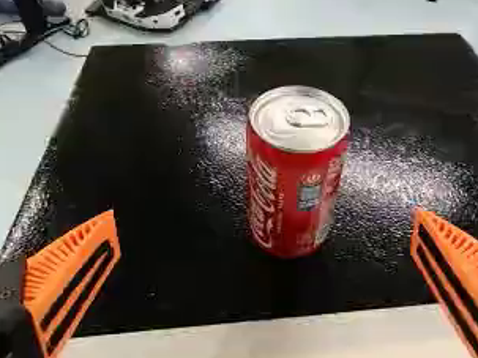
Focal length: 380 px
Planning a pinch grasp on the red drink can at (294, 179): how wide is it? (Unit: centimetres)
Probably around 5.5 cm.
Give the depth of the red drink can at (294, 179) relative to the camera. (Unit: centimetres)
Looks like 20.4 cm.
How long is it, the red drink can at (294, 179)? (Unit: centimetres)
My estimate is 11.2 cm.
